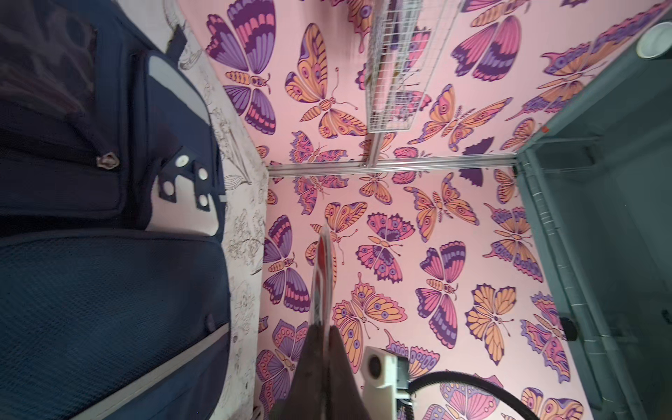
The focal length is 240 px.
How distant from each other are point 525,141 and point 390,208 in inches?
19.40

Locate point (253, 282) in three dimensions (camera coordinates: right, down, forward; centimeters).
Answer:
(-20.5, 20.6, 66.9)

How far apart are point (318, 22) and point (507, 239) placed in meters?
0.826

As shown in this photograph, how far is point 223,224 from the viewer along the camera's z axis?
36.0 cm

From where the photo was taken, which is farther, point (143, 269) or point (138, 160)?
point (138, 160)

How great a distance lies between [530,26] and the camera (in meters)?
0.466

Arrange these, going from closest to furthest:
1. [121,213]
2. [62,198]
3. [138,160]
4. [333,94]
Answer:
[62,198] → [121,213] → [138,160] → [333,94]

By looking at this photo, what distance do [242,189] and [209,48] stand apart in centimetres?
30.0

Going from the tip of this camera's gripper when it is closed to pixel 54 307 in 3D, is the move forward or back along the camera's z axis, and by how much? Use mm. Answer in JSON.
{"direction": "forward", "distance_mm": 37}

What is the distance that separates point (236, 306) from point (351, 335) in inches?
14.66

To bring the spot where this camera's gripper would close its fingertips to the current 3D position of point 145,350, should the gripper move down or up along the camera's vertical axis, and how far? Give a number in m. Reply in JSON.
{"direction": "down", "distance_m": 0.058}

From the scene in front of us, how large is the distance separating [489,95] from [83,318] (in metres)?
0.819

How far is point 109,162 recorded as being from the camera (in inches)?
7.38

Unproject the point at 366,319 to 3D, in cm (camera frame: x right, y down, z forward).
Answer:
(13.0, 33.7, 74.2)

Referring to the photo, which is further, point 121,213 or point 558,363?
point 558,363

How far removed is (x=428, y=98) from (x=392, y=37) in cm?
34.5

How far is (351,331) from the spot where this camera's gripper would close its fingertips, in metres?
0.719

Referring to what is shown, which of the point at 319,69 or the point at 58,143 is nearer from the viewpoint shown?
the point at 58,143

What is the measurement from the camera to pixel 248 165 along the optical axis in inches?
26.48

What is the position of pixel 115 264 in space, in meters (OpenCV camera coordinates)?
(-0.151, 0.040, 0.169)

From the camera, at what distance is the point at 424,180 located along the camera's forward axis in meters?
0.877

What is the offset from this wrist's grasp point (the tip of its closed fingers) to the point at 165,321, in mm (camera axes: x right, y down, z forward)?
(-143, 47, 115)

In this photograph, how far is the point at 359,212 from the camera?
33.87 inches

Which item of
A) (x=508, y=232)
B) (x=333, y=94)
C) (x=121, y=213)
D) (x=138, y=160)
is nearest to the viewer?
(x=121, y=213)

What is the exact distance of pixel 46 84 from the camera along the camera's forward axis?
0.153 metres

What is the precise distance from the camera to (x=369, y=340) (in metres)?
0.722

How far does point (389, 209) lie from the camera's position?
0.852 meters
